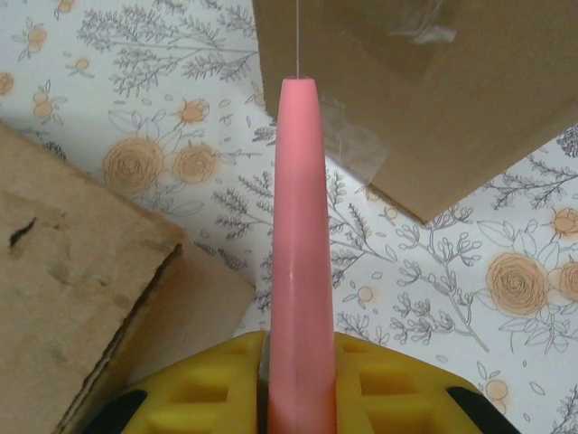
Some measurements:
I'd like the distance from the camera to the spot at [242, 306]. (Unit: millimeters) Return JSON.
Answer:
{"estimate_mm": 195}
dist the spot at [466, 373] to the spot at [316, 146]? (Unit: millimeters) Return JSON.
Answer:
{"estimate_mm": 195}
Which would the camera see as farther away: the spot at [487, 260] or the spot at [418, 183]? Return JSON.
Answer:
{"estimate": "spot at [487, 260]"}
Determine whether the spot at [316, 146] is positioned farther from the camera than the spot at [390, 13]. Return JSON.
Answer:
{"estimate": false}
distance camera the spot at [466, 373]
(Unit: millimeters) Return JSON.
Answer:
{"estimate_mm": 209}
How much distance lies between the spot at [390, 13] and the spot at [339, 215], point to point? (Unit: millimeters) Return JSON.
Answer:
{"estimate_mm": 137}
